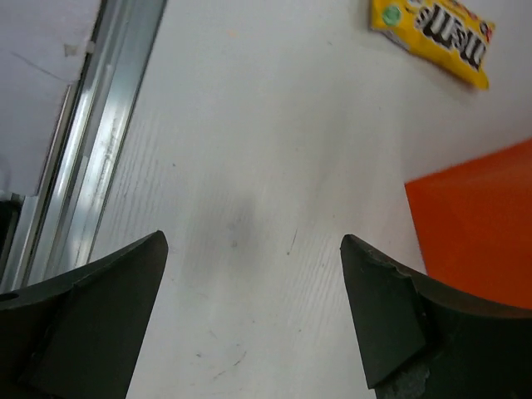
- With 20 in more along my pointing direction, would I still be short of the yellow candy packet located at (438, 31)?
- no
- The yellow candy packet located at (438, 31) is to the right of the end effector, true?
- yes
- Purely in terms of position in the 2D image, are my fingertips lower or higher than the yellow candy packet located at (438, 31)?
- lower
